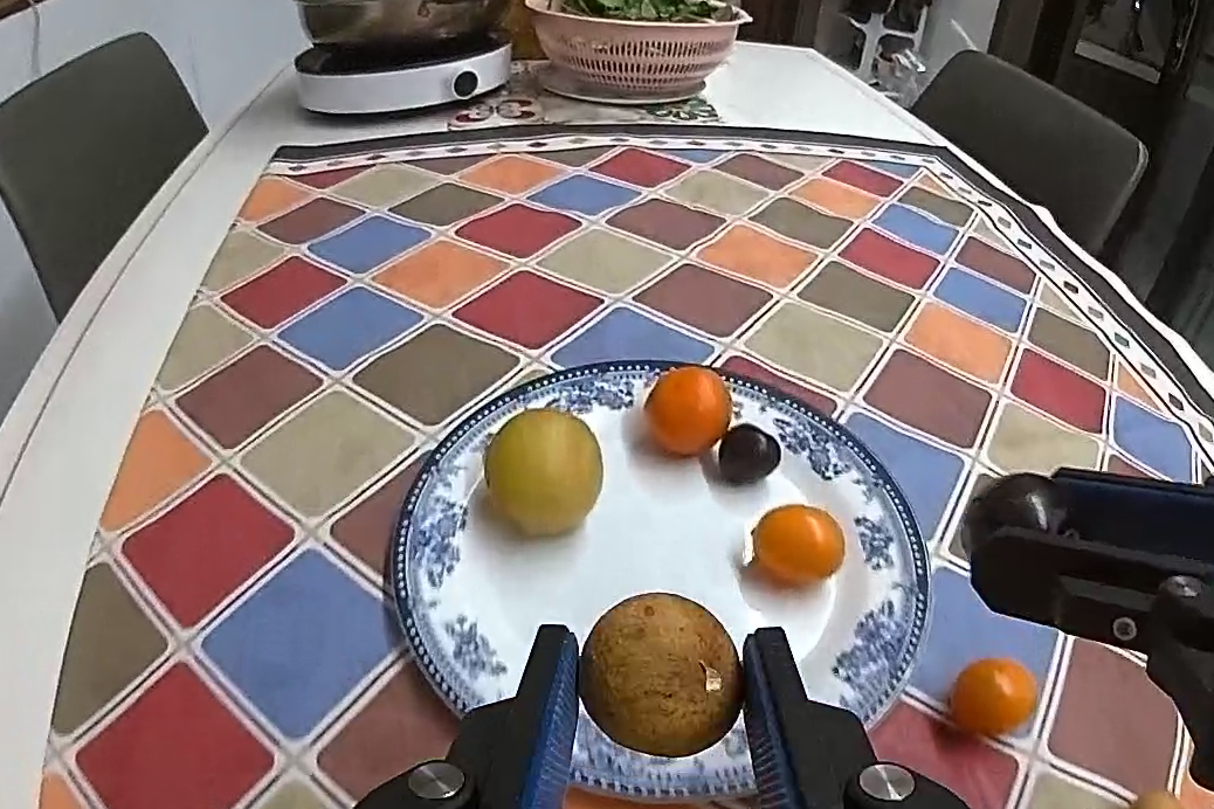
Ignore everything else; how wide is the small brown fruit at (657, 682)? (in centimetres)
It measures about 2.6cm.
Is the pink basket nearer to the camera than the plate at (476, 587), or the other way round?
Closer: the plate
